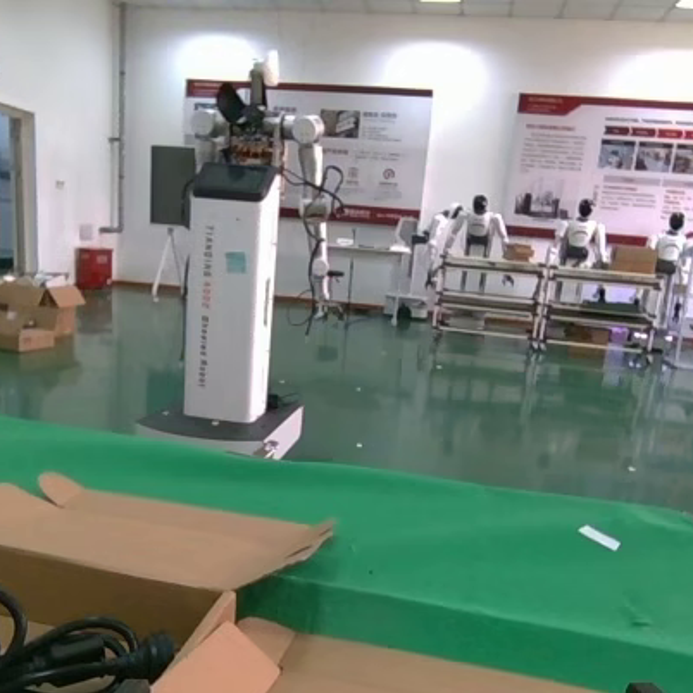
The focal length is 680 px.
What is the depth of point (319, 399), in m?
4.07
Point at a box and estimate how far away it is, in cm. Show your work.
Position in the image: (630, 259)
Edges: (612, 257), (655, 262)
Apparent size = sqrt((655 - 612)**2 + (262 - 257)**2) = 43 px
True size ~ 34.0 cm
Depth = focal length * true size / apparent size = 680 * 34.0 / 43 = 537.7 cm
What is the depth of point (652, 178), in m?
5.96
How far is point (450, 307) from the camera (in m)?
6.15
